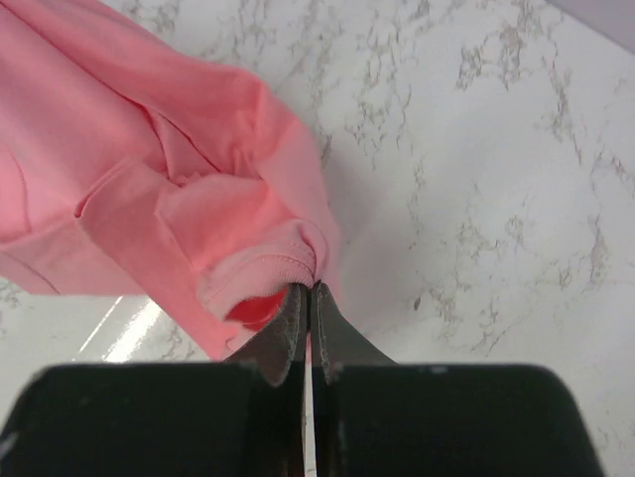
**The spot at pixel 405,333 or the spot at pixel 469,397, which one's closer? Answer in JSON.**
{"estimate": "spot at pixel 469,397"}

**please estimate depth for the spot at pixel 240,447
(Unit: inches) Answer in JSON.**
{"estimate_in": 1.3}

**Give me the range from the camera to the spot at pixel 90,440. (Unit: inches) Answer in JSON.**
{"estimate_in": 1.2}

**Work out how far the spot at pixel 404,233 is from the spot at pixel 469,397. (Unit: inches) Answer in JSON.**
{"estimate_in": 14.0}

